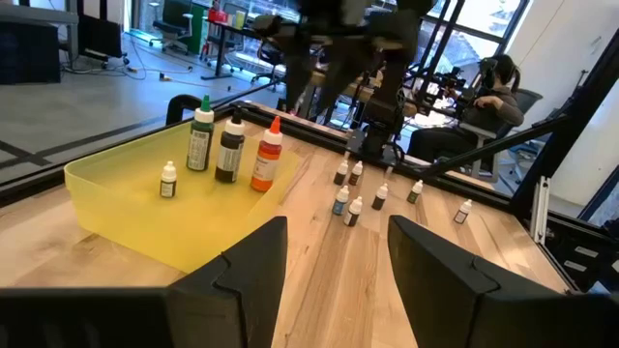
<question>Is the green bottle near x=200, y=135 at a smaller or larger distance from the camera than the yellow tray near x=181, y=228? Choose closer or farther.
1) farther
2) closer</question>
<answer>1) farther</answer>
<question>Is the gripper positioned right of where the yellow tray near x=181, y=228 is?
1) No
2) Yes</question>
<answer>2) Yes</answer>
<question>Are the fingertips left or right of the green bottle from this viewpoint?
1) left
2) right</question>
<answer>2) right</answer>
<question>From what you can see on screen, is the yellow tray near x=181, y=228 up or down from the green bottle?
1) down
2) up</question>
<answer>1) down</answer>
